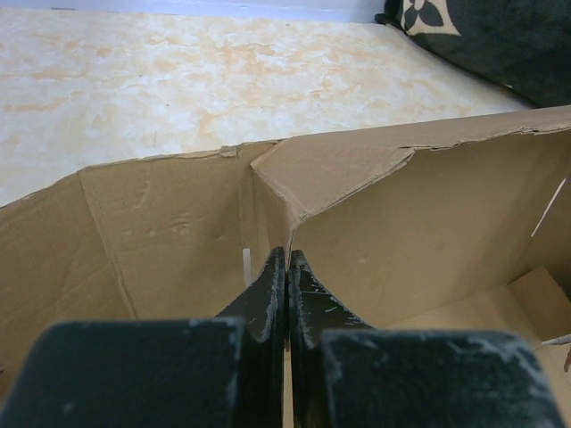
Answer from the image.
From the lens, the surface at column 244, row 209 is about 18.7 centimeters away.
Seen from the camera, the surface at column 127, row 64 lies at a depth of 41.2 centimeters.
Relative to the camera, the surface at column 492, row 168 sits at a depth of 24.3 centimeters.
The distance from the camera to the surface at column 283, row 104 is 42.3 centimeters.
Looking through the camera, the surface at column 379, row 310 is about 28.3 centimeters away.
The camera sees the surface at column 542, row 149 at a depth of 24.0 centimeters.
